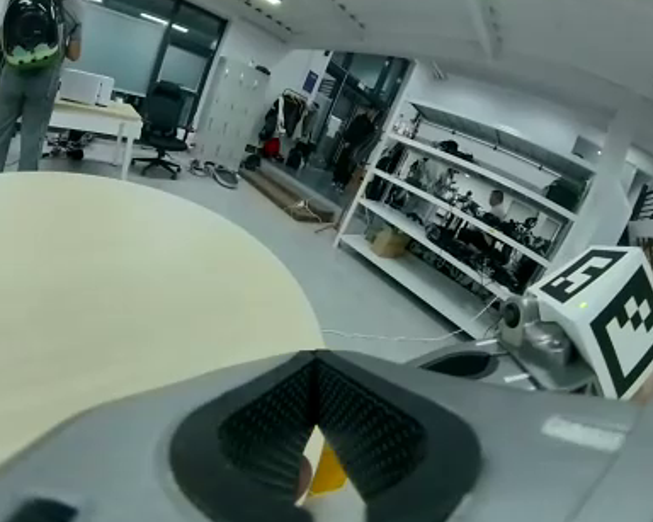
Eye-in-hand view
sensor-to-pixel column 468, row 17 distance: 1.71 m
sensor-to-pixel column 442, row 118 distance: 2.35 m
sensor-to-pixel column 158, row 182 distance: 2.50 m
